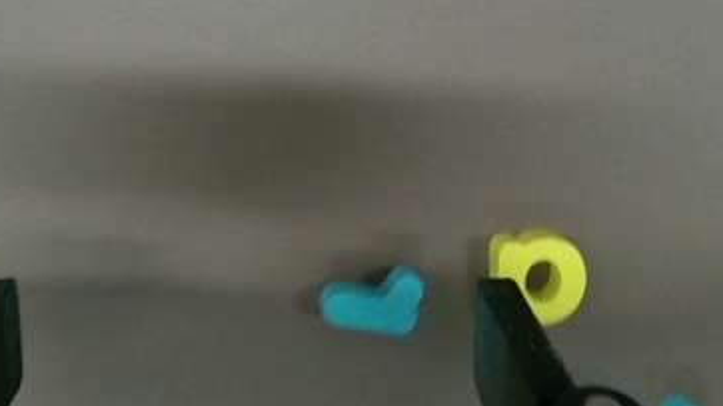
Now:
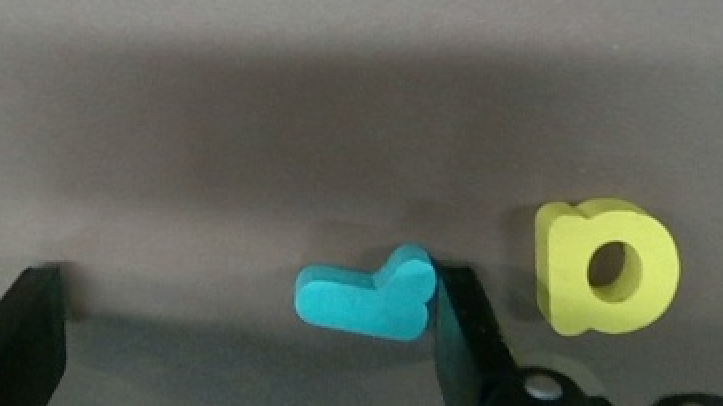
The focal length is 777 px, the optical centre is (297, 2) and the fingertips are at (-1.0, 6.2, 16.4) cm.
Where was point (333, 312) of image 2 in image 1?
[349, 316]
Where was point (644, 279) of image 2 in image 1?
[562, 286]
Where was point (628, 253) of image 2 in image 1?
[552, 268]
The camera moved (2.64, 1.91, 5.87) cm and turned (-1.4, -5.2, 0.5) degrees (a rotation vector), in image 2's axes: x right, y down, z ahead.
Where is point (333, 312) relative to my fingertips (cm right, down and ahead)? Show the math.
In image 1: (349, 316)
Lens distortion: small
Corrected for the turn = (349, 316) rotated by (1.4, 5.2, -0.5) degrees = (422, 296)
Shift in x = 422 − 333 = 89 px
Pixels from centre = 422 − 297 = 125 px
Depth = (focal length × move right − pixels from centre × move ahead) ÷ shift = (777 × 2.64 − 125 × 5.87) ÷ 89 = (2051.28 − 733.75) ÷ 89 = 1317.53 ÷ 89 = 14.8 cm
Right of the camera = (x − centre x) × depth ÷ focal length = (333 − 297) × 14.8 ÷ 777 = 0.7 cm
Down from the camera = (y − centre y) × depth ÷ focal length = (312 − 2) × 14.8 ÷ 777 = 5.9 cm
Offset = (right, down, depth) − fingertips = (0.7, 5.9, 14.8) − (-1.0, 6.2, 16.4) = (1.7, -0.3, -1.6) cm
Between the fingers? yes
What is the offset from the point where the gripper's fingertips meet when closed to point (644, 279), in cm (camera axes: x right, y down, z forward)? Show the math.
In image 1: (562, 286)
Lens distortion: small
Corrected for the turn = (562, 286) rotated by (1.4, 5.2, -0.5) degrees = (643, 272)
Shift in y = 272 − 279 = -7 px, too small to triangulate
Estimated depth ≈ 14.4 cm
Right of the camera = (x − centre x) × depth ÷ focal length = (644 − 297) × 14.4 ÷ 777 = 6.4 cm
Down from the camera = (y − centre y) × depth ÷ focal length = (279 − 2) × 14.4 ÷ 777 = 5.1 cm
Offset = (right, down, depth) − fingertips = (6.4, 5.1, 14.4) − (-1.0, 6.2, 16.4) = (7.4, -1.1, -2.0) cm
Between the fingers? no
